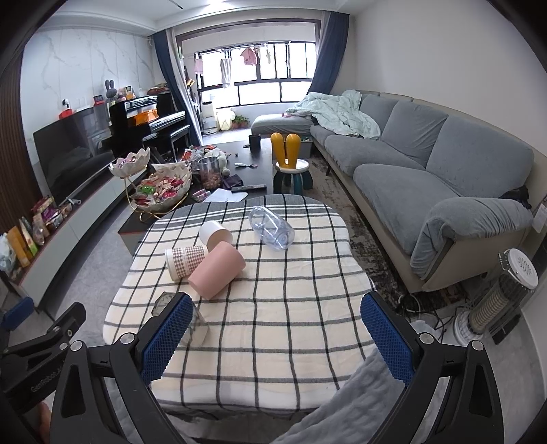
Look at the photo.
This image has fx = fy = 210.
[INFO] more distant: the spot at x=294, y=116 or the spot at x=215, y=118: The spot at x=215, y=118
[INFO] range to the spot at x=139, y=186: 78.6 cm
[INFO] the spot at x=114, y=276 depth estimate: 106.2 cm
